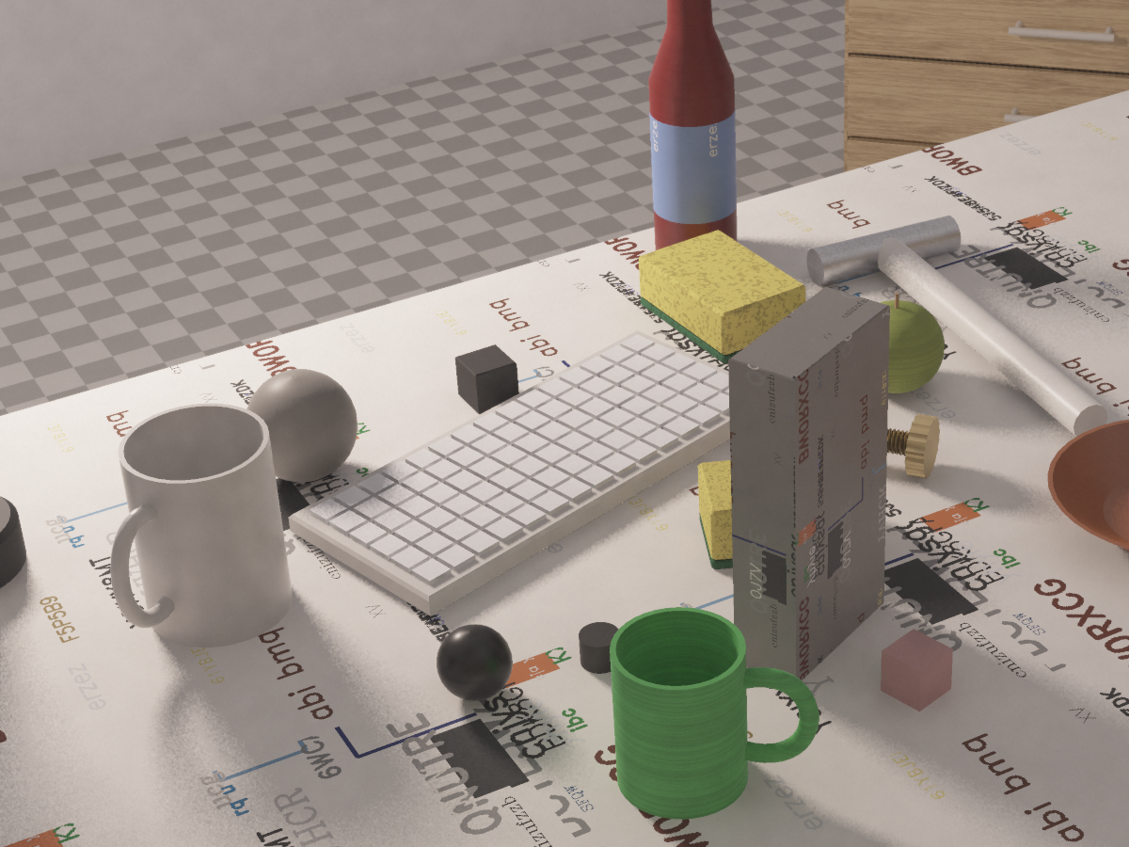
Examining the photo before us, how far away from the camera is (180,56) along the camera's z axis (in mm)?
3787

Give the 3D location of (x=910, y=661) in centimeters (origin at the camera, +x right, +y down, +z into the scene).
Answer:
(18.3, 12.5, 121.5)

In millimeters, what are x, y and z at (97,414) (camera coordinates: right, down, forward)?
(-311, -6, 1533)

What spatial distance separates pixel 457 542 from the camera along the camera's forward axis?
1354 mm

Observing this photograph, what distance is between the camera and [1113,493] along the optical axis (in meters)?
1.379

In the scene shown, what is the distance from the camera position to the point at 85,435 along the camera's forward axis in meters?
1.511

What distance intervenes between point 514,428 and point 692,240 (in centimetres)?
24.1

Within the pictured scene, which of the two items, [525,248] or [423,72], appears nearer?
[525,248]

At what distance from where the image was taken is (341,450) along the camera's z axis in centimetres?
142.0

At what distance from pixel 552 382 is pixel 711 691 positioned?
1.376 feet

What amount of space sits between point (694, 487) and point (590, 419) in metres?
0.088

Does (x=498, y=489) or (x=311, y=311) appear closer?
(x=498, y=489)

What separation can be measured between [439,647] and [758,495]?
19.4 centimetres

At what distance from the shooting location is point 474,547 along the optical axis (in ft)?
4.414

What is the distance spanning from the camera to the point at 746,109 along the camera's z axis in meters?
3.823

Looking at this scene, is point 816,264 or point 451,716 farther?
point 816,264

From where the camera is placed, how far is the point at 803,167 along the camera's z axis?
3621 millimetres
